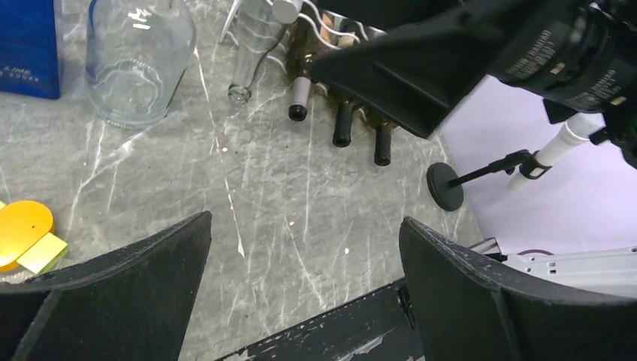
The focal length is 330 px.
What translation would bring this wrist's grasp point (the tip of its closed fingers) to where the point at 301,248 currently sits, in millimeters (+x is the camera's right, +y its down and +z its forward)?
(-17, 79, 327)

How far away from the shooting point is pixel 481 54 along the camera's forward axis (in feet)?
0.52

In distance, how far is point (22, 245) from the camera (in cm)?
27.8

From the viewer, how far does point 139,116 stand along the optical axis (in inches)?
14.86

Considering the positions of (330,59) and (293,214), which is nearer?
(330,59)

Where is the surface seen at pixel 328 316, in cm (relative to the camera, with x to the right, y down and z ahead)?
(1.6, 19.1, 46.3)

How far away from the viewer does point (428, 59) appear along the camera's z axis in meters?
0.17

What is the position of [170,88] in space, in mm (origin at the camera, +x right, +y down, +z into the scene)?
(-160, -103, 351)

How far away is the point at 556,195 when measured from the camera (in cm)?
68.4

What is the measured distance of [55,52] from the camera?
0.975ft

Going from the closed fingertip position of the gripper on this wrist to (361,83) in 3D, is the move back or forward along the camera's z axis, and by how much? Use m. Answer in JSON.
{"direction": "forward", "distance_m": 0.033}

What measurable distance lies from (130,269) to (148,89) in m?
0.31

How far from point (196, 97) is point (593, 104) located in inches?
17.24

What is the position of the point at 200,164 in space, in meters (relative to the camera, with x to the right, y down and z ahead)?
(-0.155, -0.024, 0.430)

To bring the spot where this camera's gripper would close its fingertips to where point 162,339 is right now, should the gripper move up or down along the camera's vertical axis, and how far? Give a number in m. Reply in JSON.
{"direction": "down", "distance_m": 0.033}

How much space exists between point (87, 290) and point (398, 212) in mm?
596

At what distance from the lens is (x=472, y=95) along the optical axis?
800 millimetres

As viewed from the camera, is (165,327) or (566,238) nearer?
(165,327)

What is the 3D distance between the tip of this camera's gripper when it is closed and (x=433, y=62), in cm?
10.5

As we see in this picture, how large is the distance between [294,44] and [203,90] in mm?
170

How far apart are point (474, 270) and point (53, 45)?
376 millimetres

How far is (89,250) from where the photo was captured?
33.0 centimetres

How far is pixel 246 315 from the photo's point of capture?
0.40m

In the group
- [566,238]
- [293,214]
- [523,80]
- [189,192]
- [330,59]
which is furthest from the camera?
[566,238]

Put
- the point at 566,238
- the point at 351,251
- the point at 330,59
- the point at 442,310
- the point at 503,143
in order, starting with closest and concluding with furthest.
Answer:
the point at 442,310 → the point at 330,59 → the point at 351,251 → the point at 566,238 → the point at 503,143

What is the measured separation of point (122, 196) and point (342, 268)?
31.8 centimetres

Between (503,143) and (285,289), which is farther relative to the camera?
(503,143)
